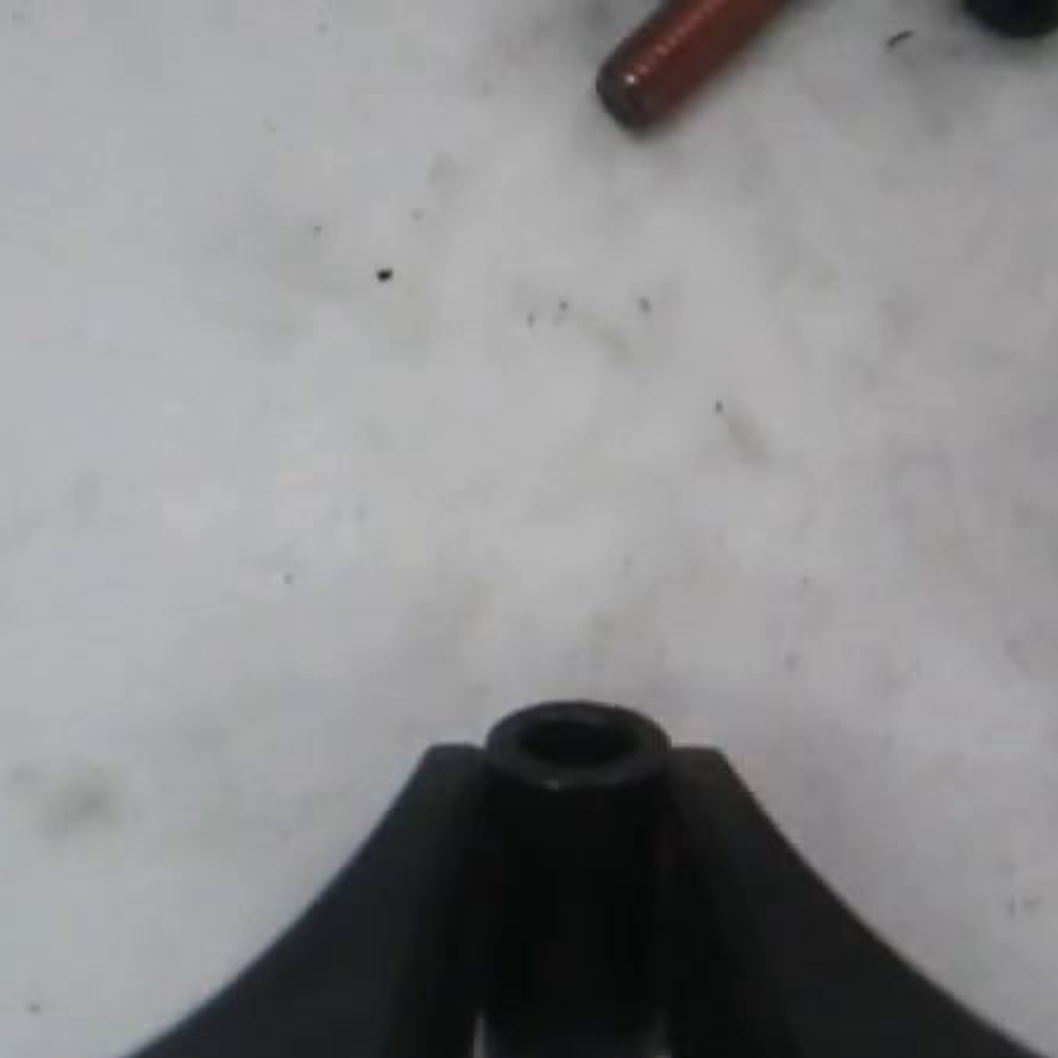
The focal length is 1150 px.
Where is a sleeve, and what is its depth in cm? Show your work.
Position in the image: (578, 941)
Edge pixels: (492, 903), (664, 905)
Size in the image = sqrt((664 - 492)**2 + (905 - 903)**2) = 172 px
Physical size ~ 1.6 cm
Distance from the camera = focal length * physical size / size in the image = 1150 * 1.6 / 172 = 10.7 cm
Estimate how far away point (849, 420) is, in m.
0.144
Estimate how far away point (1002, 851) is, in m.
0.142
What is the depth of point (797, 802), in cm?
14.0
